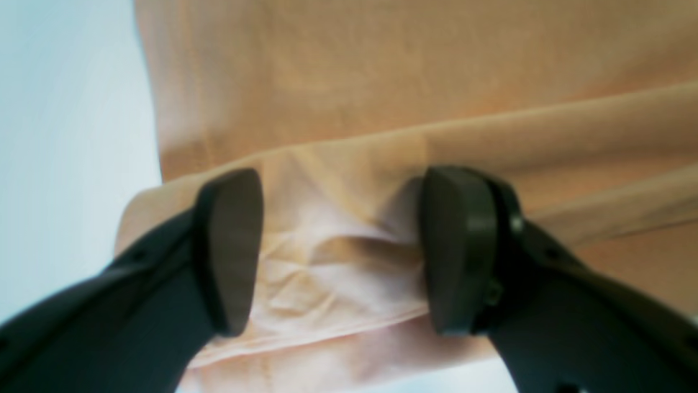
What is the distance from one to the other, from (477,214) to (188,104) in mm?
91

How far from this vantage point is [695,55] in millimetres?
112

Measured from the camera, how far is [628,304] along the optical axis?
0.060 meters

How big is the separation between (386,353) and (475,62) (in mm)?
89

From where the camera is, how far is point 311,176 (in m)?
0.108

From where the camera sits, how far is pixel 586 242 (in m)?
0.109

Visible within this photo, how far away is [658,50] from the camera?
0.368 feet

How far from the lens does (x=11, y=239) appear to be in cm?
14.9

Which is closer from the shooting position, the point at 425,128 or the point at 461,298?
the point at 461,298

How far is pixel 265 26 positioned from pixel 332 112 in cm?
3.2

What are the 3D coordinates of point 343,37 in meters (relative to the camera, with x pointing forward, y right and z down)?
(0.119, -0.002, -0.047)

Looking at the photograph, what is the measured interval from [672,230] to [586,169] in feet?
0.094

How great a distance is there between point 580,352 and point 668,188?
7.0cm

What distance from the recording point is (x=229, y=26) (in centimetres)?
12.0

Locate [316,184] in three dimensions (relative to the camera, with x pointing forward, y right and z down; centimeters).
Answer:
(10.8, -0.9, -0.3)

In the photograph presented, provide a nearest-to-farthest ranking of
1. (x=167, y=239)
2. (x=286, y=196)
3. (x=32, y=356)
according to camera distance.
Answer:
(x=32, y=356) → (x=167, y=239) → (x=286, y=196)

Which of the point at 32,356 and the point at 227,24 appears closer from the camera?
the point at 32,356

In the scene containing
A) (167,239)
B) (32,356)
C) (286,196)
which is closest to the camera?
(32,356)

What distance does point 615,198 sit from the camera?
109 mm

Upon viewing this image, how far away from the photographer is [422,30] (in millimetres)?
117

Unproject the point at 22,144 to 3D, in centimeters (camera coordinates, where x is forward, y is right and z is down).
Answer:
(15.0, -12.4, -2.0)

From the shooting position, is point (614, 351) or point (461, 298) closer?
point (614, 351)
